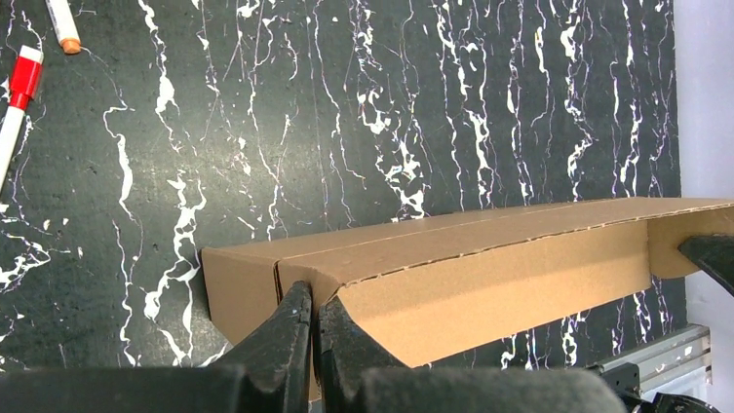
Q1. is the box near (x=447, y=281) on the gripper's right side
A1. Yes

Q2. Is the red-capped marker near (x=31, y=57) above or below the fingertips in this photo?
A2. Above

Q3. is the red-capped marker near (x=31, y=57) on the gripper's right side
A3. No

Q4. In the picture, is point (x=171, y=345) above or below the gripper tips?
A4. Below

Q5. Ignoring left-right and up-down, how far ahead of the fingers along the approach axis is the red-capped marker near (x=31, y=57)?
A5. ~185 mm

